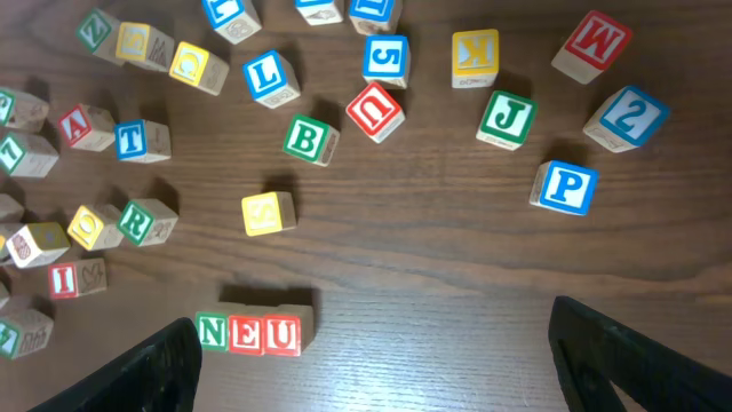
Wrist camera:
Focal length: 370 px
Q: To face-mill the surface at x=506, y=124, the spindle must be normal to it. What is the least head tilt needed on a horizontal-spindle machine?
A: Approximately 89 degrees.
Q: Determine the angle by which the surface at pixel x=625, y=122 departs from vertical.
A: Approximately 90 degrees.
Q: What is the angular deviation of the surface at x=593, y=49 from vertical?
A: Approximately 88 degrees.
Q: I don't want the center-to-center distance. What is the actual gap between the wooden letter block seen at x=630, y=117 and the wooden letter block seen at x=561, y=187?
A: Approximately 2.3 centimetres.
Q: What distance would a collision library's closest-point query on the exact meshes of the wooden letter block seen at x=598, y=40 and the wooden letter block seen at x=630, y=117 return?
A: Approximately 1.6 centimetres.
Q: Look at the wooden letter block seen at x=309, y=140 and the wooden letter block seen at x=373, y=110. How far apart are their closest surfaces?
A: Approximately 1.6 centimetres.
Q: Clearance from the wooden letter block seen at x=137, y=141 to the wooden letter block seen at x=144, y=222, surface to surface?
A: Approximately 3.1 centimetres.
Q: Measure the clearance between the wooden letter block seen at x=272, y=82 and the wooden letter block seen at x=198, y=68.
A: Approximately 3.0 centimetres.
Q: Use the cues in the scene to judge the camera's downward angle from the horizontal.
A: Approximately 78 degrees.
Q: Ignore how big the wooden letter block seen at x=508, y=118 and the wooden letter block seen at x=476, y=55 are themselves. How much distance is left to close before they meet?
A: Approximately 0.9 centimetres.
